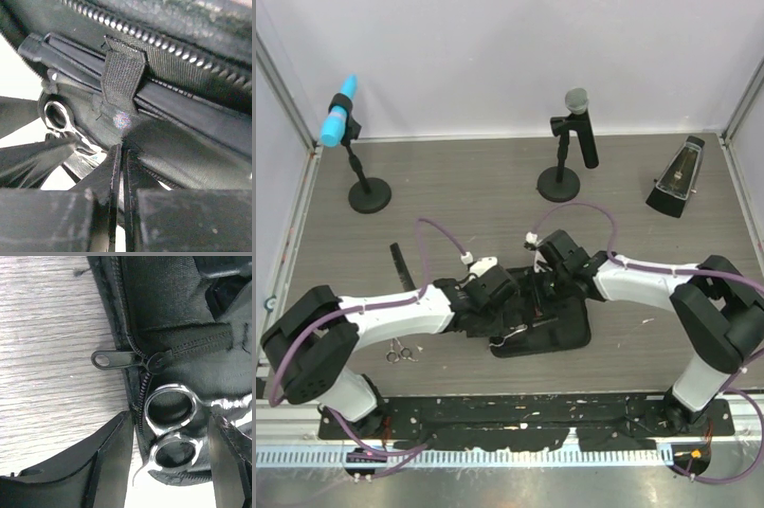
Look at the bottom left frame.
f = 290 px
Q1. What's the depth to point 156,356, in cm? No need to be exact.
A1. About 13 centimetres from the camera.

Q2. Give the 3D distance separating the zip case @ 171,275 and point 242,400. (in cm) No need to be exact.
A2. It comes to 8 centimetres.

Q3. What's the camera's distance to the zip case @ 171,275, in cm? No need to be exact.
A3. Close to 12 centimetres.

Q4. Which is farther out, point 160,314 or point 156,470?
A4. Point 156,470, by depth.

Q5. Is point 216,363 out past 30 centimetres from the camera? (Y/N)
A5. N.

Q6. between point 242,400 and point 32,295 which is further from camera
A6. That would be point 242,400.

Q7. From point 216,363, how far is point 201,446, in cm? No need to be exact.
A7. They're about 5 centimetres apart.

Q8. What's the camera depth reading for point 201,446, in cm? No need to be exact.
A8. Point 201,446 sits about 16 centimetres away.

